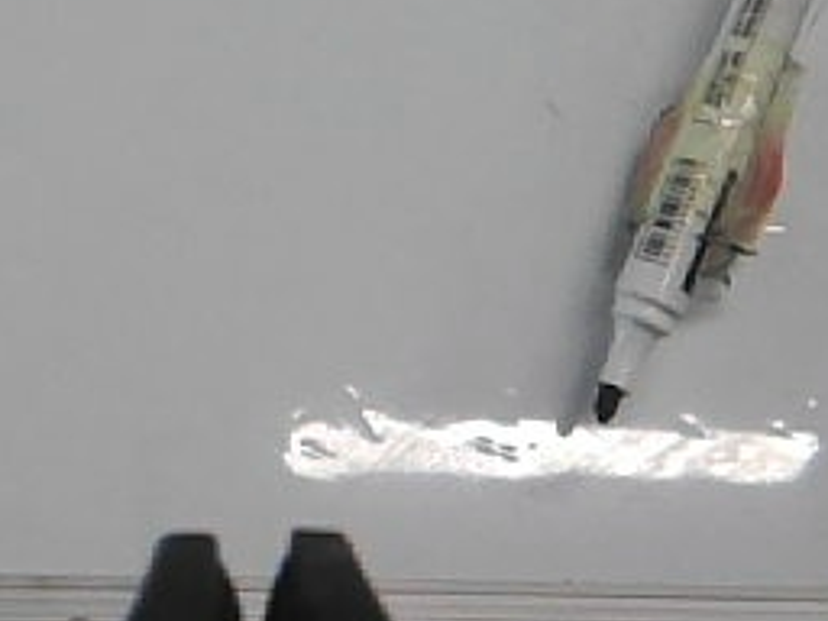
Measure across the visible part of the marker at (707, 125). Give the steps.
True size ≈ 2.7 cm
Endpoints: (661, 110), (786, 152)
Size in pixels = √((786 − 661)² + (152 − 110)²) = 132 px
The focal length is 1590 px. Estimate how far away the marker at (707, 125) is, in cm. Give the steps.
Depth = focal length × true size / size in pixels = 1590 × 2.7 / 132 = 32.5 cm
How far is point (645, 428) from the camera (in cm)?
34.0
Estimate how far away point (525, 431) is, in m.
0.338
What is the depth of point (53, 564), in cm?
32.7
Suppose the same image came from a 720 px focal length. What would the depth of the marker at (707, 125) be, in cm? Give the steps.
Depth = focal length × true size / size in pixels = 720 × 2.7 / 132 = 14.7 cm
